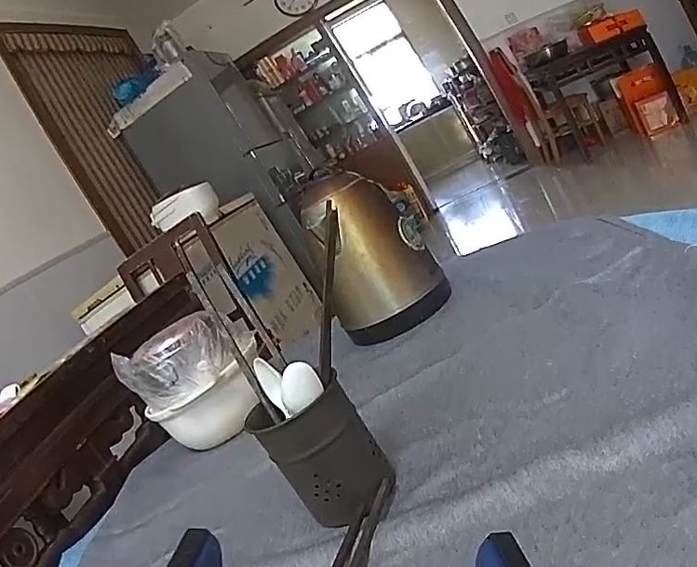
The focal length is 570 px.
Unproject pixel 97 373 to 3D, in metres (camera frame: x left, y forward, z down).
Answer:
(0.411, 0.864, 0.136)

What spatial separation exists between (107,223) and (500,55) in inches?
126.41

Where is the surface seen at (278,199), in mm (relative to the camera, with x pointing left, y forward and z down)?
(378, 3119, -466)

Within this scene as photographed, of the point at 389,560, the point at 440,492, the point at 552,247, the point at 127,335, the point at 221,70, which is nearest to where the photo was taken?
the point at 389,560

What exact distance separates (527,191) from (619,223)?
3312 millimetres

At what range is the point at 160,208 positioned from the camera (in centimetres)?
259.6

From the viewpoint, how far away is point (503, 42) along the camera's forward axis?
4.289 meters

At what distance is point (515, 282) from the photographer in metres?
0.677

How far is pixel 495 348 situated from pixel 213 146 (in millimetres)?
2815

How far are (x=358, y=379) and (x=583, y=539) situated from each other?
1.355ft

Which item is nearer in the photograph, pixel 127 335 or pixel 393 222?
pixel 393 222

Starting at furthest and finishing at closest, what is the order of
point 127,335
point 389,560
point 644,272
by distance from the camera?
point 127,335 > point 644,272 > point 389,560

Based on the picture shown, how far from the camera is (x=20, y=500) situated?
2.050ft

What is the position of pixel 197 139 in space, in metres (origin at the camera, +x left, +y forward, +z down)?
(0.833, 3.088, -0.833)

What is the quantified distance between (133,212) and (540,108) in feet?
9.988

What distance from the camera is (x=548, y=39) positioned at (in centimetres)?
402.1

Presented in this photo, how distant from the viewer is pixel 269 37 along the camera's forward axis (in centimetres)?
460.5

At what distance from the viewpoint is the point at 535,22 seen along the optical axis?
4.165 meters

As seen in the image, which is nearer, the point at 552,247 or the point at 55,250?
the point at 552,247

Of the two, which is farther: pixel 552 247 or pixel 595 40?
pixel 595 40

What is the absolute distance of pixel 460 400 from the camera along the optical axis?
0.493m

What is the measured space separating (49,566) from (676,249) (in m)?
0.826

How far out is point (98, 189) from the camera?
109.75 inches
